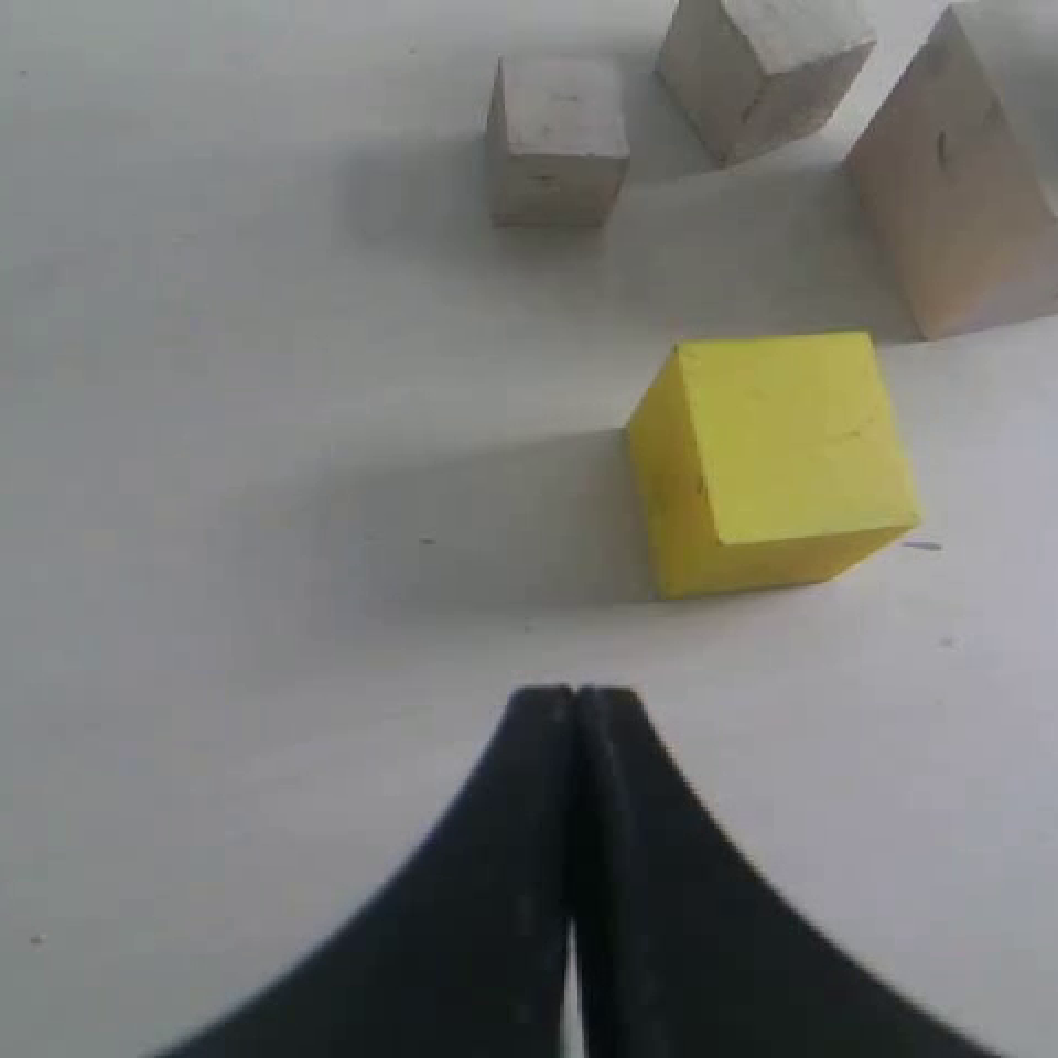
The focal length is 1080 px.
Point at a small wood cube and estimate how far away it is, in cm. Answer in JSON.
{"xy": [759, 62], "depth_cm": 36.0}
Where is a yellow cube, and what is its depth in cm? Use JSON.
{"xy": [776, 461], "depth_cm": 29.3}
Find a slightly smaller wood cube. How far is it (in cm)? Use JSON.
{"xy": [558, 137], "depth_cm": 34.5}
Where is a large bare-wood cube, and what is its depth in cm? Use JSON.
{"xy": [1030, 166], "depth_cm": 32.4}
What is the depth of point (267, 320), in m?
0.346
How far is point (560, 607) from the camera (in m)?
0.331
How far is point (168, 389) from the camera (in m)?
0.332
